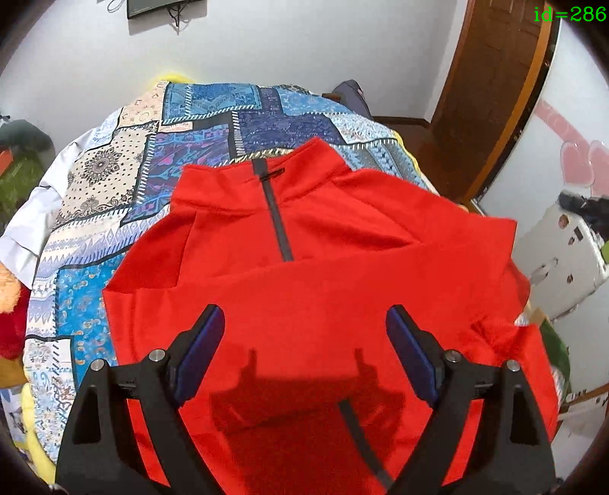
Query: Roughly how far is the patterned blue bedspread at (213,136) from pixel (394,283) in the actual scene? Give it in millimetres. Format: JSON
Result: {"answer_mm": 468}
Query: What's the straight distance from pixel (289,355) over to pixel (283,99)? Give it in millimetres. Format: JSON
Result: {"answer_mm": 591}
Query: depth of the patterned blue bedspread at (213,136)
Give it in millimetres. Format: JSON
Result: {"answer_mm": 454}
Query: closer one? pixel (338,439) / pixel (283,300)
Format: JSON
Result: {"answer": "pixel (338,439)"}
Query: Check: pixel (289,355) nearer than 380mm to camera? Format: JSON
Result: {"answer": true}
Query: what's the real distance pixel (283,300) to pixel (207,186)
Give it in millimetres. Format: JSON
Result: {"answer_mm": 164}
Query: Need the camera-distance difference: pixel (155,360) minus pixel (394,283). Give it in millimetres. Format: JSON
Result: {"answer_mm": -178}
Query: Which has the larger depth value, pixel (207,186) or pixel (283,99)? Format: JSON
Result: {"answer": "pixel (283,99)"}
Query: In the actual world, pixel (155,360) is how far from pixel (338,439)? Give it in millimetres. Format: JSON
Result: {"answer_mm": 170}
